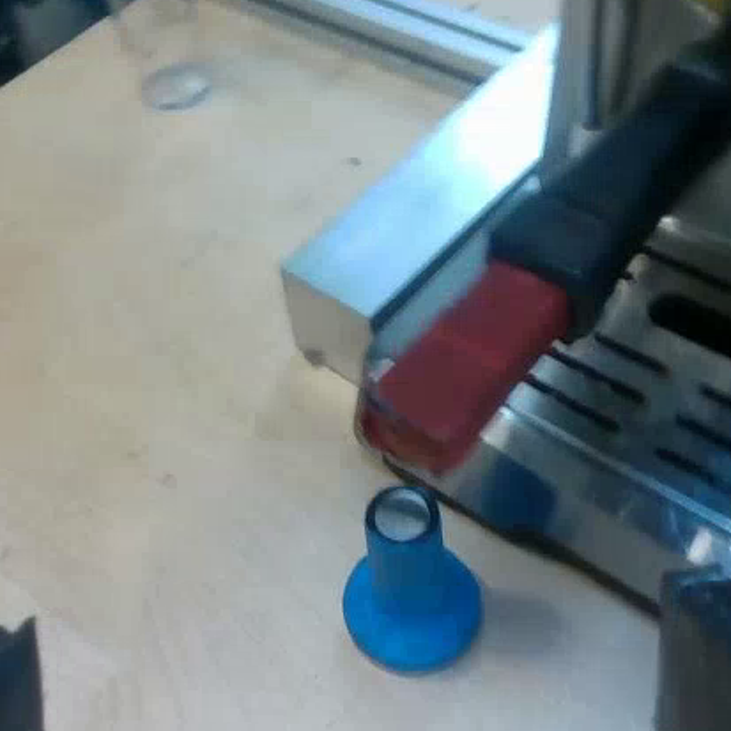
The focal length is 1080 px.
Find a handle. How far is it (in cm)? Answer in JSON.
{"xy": [630, 165], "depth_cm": 24.5}
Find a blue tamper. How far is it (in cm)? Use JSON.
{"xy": [409, 599], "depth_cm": 37.1}
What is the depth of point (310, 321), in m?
0.462
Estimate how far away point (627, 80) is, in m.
0.401
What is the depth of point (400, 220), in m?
0.459
